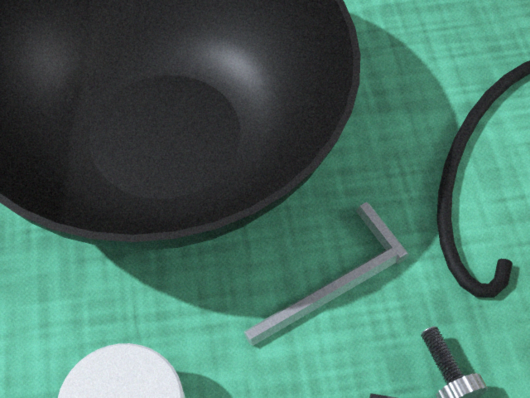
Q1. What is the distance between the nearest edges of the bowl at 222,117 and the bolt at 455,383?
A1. Approx. 7.6 cm

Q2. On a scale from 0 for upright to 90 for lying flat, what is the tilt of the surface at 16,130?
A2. Approx. 43°

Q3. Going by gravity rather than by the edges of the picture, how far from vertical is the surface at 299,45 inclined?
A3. Approx. 35°

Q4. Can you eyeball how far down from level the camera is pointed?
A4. Approx. 59°

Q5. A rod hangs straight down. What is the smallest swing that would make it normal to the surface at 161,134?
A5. Approx. 0°

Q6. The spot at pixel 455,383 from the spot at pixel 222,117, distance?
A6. Approx. 16.6 cm

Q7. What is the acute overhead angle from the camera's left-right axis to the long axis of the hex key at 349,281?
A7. Approx. 31°

